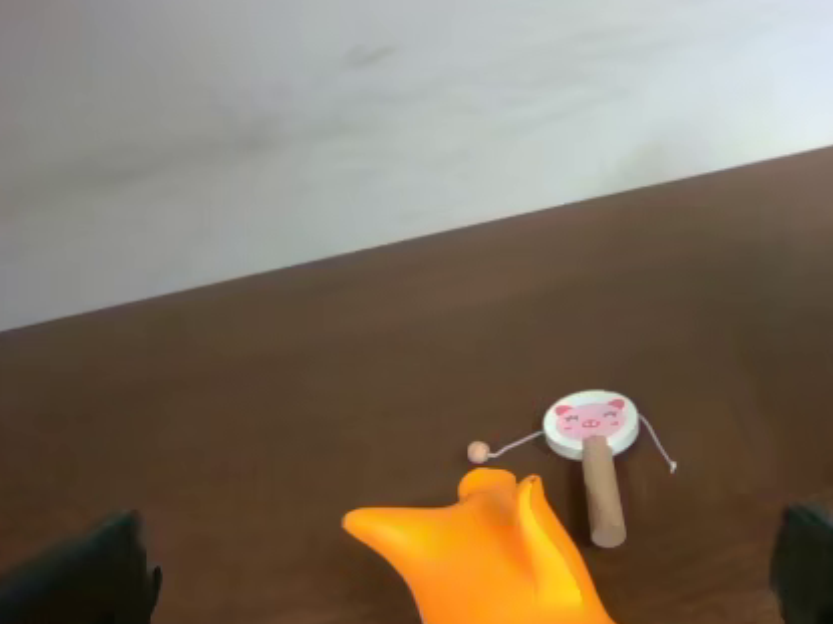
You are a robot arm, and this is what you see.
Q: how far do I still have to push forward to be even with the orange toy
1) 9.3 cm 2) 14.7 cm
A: 1
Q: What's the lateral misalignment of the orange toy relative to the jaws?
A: Right 0.5 cm
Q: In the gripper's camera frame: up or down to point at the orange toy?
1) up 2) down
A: 2
